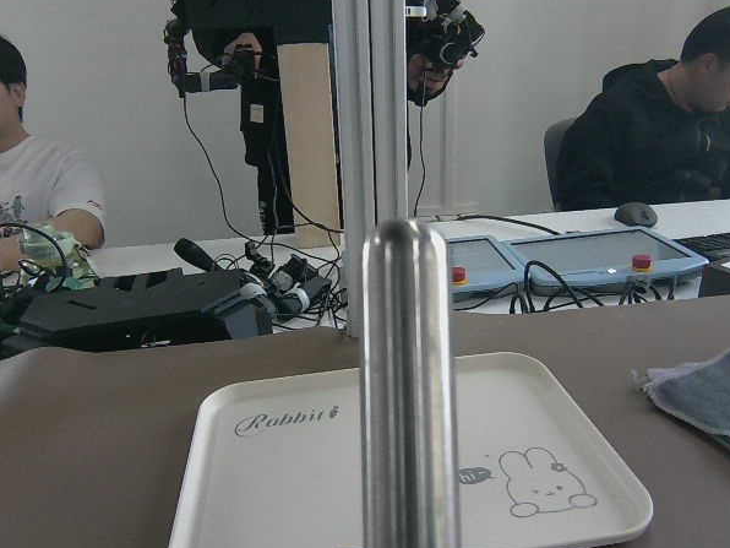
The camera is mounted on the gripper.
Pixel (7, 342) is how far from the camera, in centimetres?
about 62.1 centimeters

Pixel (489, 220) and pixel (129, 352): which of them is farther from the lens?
pixel (489, 220)

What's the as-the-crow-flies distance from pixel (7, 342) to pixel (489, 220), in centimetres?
about 98.1 centimeters

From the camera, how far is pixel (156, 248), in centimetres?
about 125.1 centimeters

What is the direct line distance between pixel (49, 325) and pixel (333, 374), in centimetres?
about 33.4 centimeters

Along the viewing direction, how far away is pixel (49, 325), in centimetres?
about 62.4 centimeters

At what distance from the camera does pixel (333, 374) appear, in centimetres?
about 51.9 centimeters

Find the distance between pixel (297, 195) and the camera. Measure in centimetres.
about 116.4 centimeters

